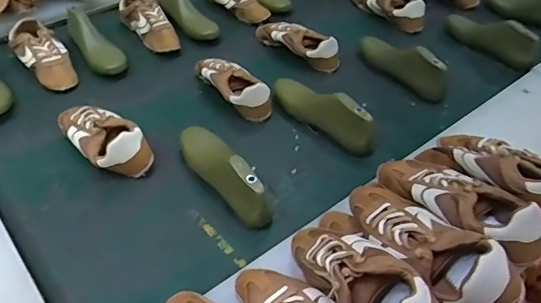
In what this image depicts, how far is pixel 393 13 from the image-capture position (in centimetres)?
126.7

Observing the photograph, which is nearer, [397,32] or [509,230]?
[509,230]

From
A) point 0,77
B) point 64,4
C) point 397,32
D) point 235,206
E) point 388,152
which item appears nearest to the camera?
point 235,206

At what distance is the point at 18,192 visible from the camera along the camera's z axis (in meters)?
0.76

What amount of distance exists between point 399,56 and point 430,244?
0.56 meters

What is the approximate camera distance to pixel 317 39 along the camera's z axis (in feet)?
3.50

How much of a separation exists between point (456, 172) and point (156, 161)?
1.660 feet

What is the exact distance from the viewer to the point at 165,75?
101.7 cm

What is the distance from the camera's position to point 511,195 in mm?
601

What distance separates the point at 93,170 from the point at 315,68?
1.830ft

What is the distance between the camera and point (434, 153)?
0.70 metres

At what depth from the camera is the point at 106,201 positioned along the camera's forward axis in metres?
0.77

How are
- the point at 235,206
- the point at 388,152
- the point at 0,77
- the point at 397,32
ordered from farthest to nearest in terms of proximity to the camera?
the point at 397,32
the point at 0,77
the point at 388,152
the point at 235,206

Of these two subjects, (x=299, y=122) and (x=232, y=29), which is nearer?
(x=299, y=122)

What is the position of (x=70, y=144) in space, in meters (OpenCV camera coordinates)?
(-0.364, -0.014, 0.845)

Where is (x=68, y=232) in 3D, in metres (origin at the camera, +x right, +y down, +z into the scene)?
(-0.312, 0.126, 0.717)

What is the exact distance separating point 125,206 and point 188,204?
4.11 inches

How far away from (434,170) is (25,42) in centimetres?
86.6

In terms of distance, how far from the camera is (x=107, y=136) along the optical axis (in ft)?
2.61

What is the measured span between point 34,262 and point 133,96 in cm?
40.8

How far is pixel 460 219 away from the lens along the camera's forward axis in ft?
1.86

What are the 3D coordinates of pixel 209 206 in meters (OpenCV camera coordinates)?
(-0.102, 0.091, 0.771)
